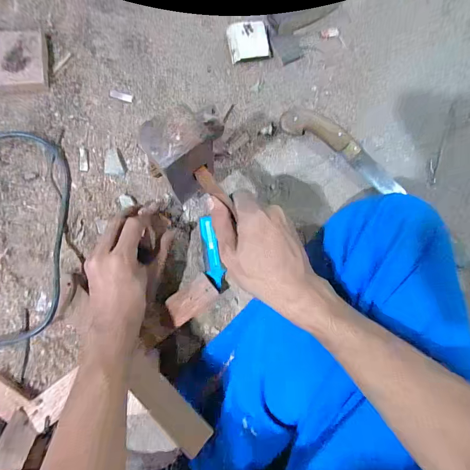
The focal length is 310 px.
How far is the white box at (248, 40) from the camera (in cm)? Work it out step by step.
Edges: (227, 44), (268, 36)
True span ≈ 5.9 cm
Apparent span = √((268 − 227)² + (44 − 36)²) = 42 px
Distance = focal length × true span ÷ apparent span = 310 × 5.9 ÷ 42 = 43.5 cm
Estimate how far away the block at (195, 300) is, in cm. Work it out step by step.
Edges: (170, 316), (213, 284)
True span ≈ 6.9 cm
Apparent span = √((213 − 170)² + (316 − 284)²) = 54 px
Distance = focal length × true span ÷ apparent span = 310 × 6.9 ÷ 54 = 39.6 cm
